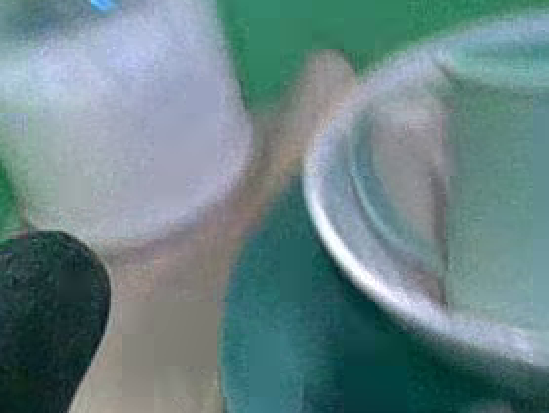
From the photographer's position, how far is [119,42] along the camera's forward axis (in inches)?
11.55

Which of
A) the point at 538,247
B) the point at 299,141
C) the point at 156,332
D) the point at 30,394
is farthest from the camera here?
the point at 299,141

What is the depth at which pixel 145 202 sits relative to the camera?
1.082 ft

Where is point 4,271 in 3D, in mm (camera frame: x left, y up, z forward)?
(28, -7, 85)

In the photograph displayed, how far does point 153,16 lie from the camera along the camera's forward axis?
299 mm

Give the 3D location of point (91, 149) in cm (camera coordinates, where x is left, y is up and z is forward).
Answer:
(7.0, 2.2, 31.1)

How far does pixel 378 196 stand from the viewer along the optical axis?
250 millimetres

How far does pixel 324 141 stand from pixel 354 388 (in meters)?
0.08

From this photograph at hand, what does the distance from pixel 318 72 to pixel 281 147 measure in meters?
0.05

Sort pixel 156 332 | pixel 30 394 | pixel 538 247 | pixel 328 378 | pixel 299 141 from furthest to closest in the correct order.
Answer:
1. pixel 299 141
2. pixel 156 332
3. pixel 328 378
4. pixel 538 247
5. pixel 30 394

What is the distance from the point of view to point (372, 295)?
20.5 cm

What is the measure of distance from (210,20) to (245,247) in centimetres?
10.2

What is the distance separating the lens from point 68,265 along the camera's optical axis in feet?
0.30

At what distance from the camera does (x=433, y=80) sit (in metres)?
0.28

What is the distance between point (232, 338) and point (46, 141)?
0.11 m

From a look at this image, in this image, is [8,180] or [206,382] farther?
[8,180]

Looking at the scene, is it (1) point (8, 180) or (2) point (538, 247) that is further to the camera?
(1) point (8, 180)

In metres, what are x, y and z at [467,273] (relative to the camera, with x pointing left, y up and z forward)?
(-0.052, -0.018, 0.218)

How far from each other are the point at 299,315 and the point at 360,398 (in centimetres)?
3.7

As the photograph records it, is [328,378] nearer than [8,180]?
Yes

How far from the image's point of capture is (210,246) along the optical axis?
1.115ft

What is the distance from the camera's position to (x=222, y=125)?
34.3 cm

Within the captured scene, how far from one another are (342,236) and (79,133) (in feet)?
0.42
